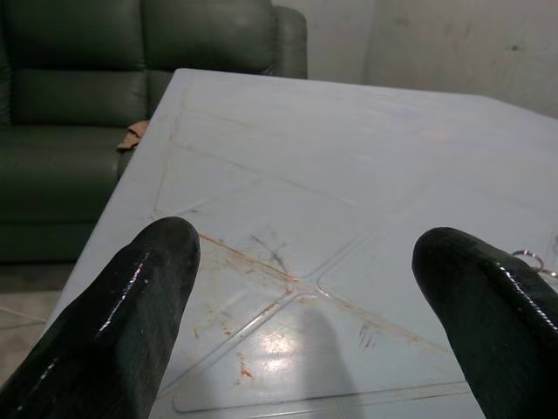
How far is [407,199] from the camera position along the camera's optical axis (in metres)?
0.32

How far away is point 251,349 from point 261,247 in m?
0.08

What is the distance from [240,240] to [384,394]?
0.425 feet

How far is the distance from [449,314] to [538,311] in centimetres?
2.6

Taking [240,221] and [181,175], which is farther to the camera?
[181,175]

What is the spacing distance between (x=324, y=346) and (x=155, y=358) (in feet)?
0.37

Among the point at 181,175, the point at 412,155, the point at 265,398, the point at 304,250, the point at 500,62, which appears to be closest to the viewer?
the point at 265,398

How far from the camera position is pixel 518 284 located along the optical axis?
6.8 cm

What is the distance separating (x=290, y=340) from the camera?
17.4cm

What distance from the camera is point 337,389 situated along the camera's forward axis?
0.15 m

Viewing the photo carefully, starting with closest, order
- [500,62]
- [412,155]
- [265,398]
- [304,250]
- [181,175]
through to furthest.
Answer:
[265,398], [304,250], [181,175], [412,155], [500,62]

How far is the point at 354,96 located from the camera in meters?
0.73

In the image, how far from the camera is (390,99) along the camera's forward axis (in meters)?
0.73

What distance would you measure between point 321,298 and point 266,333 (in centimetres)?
4.0

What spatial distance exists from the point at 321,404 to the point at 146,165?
0.870ft

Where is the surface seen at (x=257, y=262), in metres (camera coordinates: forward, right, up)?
(0.224, -0.016, -0.033)

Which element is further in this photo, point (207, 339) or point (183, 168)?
point (183, 168)

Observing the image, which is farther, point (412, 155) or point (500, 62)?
point (500, 62)

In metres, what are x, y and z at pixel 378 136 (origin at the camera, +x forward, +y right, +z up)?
(0.491, 0.132, 0.100)

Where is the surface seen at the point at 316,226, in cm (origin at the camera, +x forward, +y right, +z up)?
(26.8, 2.5, -1.3)

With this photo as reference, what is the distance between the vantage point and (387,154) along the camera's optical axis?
1.411ft

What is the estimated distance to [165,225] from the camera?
3.75 inches

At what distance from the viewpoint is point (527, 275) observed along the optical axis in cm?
7.0
